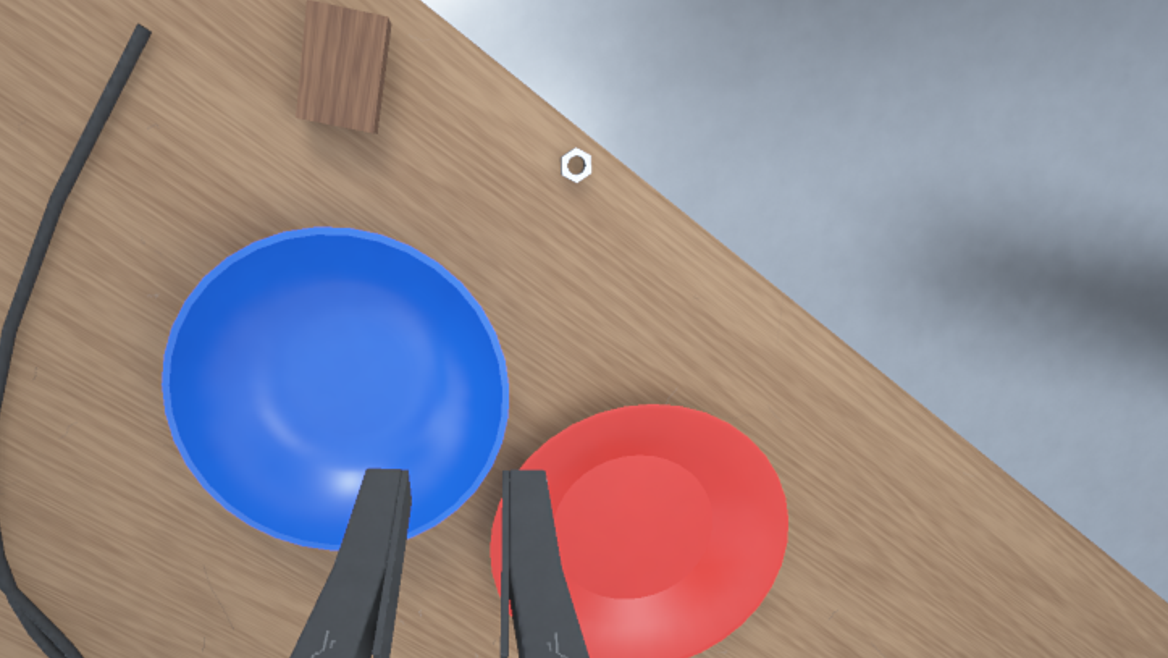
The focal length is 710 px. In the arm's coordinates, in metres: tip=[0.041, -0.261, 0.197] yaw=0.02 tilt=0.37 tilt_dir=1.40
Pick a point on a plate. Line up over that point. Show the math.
Plate: pixel (659, 531)
Where the gripper would land: (455, 303)
Gap right in the image: about 0.107 m
Gap up in the image: about -0.130 m
Image right, in the arm's axes = (cos(yaw), sin(yaw)) = (cos(0.02), sin(0.02)) = (1.000, 0.020)
Image up, in the arm's axes = (-sin(yaw), cos(yaw)) = (-0.020, 1.000)
Move = gap right * image right + gap up * image up = 0.107 * (1.000, 0.020) + (-0.130) * (-0.020, 1.000) = (0.110, -0.128) m
Goal = tip + move = (0.041, -0.261) + (0.110, -0.128) = (0.151, -0.389) m
Length of the move = sqrt(0.110^2 + (-0.128)^2) = 0.169 m
Already lined up (within 0.02 m)? 0.169 >= 0.02, so no
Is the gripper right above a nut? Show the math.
Nut: pixel (585, 165)
Where the gripper would land: (455, 303)
Gap right in the image: about 0.059 m
Gap up in the image: about 0.058 m
Image right, in the arm's axes = (cos(yaw), sin(yaw)) = (cos(0.02), sin(0.02)) = (1.000, 0.020)
Image up, in the arm's axes = (-sin(yaw), cos(yaw)) = (-0.020, 1.000)
Move = gap right * image right + gap up * image up = 0.059 * (1.000, 0.020) + 0.058 * (-0.020, 1.000) = (0.058, 0.059) m
Goal = tip + move = (0.041, -0.261) + (0.058, 0.059) = (0.099, -0.202) m
Length of the move = sqrt(0.058^2 + 0.059^2) = 0.083 m
Lined up (within 0.02 m)? 0.083 >= 0.02, so no
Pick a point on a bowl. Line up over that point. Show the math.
Bowl: pixel (333, 382)
Where the gripper would land: (455, 303)
Gap right in the image: about -0.059 m
Gap up in the image: about -0.043 m
Image right, in the arm's axes = (cos(yaw), sin(yaw)) = (cos(0.02), sin(0.02)) = (1.000, 0.020)
Image up, in the arm's axes = (-sin(yaw), cos(yaw)) = (-0.020, 1.000)
Move = gap right * image right + gap up * image up = -0.059 * (1.000, 0.020) + (-0.043) * (-0.020, 1.000) = (-0.058, -0.044) m
Goal = tip + move = (0.041, -0.261) + (-0.058, -0.044) = (-0.017, -0.305) m
Length of the move = sqrt((-0.058)^2 + (-0.044)^2) = 0.073 m
Already lined up (within 0.02 m)? 0.073 >= 0.02, so no
